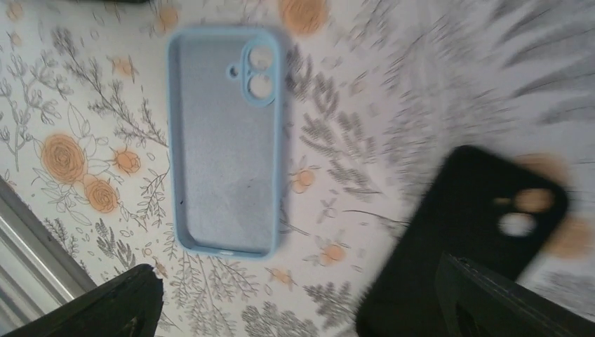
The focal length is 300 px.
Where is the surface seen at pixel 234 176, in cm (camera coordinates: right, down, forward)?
(-4.6, 0.4, 21.2)

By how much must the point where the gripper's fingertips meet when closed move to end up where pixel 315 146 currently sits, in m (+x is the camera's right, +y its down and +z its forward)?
(0.009, -0.050, 0.103)

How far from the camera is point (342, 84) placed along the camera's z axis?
18.6cm

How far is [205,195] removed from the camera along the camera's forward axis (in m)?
0.219

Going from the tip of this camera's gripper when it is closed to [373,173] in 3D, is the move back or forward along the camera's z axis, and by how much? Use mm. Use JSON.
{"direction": "forward", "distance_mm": 100}

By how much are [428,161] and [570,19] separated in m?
0.102

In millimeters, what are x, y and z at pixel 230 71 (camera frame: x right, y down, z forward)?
(-44, -65, 196)

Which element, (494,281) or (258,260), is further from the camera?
(258,260)

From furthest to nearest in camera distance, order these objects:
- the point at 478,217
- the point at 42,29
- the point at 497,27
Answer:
the point at 42,29
the point at 478,217
the point at 497,27

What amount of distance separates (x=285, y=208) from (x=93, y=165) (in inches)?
6.02

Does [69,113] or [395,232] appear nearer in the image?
[395,232]

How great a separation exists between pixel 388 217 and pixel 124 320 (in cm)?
16.1

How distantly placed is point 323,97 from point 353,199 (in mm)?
69

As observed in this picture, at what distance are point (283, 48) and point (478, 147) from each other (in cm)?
13.4

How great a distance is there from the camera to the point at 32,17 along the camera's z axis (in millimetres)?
209

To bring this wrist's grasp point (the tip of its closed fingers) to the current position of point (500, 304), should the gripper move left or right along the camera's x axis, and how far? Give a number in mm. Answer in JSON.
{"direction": "right", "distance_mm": 45}

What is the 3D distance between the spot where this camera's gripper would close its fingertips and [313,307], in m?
0.148

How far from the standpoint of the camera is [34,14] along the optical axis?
209 millimetres

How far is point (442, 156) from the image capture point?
18.6 centimetres

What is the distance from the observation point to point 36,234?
0.836ft

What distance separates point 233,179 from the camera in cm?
21.3

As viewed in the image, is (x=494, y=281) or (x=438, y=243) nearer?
(x=494, y=281)

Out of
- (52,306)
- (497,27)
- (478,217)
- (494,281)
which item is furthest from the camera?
(52,306)

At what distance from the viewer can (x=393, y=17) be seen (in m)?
0.173

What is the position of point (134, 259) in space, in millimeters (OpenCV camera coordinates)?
(-134, 72, 244)

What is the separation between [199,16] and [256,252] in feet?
0.542

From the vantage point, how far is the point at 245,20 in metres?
0.187
